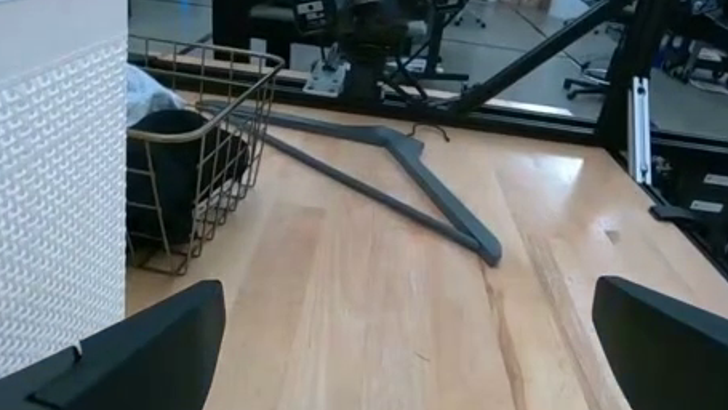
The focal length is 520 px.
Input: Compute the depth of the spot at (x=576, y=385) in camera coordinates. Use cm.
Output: 34.3 cm
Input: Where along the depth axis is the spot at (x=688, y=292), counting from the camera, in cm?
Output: 45.3 cm
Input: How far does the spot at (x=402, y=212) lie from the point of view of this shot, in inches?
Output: 20.1 in
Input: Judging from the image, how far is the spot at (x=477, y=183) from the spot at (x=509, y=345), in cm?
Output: 25.9 cm
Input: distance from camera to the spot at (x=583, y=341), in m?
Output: 0.379 m
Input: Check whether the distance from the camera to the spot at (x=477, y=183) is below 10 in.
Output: no
